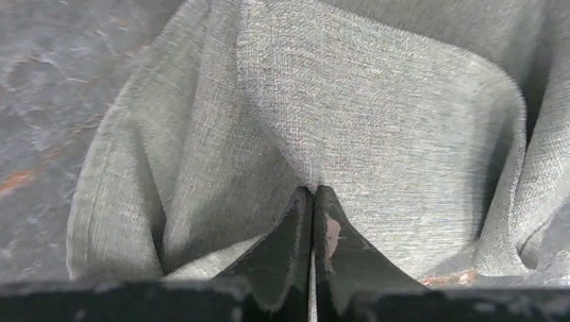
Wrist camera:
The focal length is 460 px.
Depth estimate for the spot at pixel [164, 131], please.

21.4cm or so.

Depth to the spot at pixel [562, 74], please.

The camera is 19.1cm from the spot at pixel [562, 74].

Give me the depth of the spot at pixel [67, 251].

Depth: 22.3cm.

I'd like the distance from the camera to the spot at pixel [472, 163].

The spot at pixel [472, 163] sits about 20.4cm away.

What's the distance to the spot at pixel [187, 61] from the camera position?

Approximately 20.6cm.

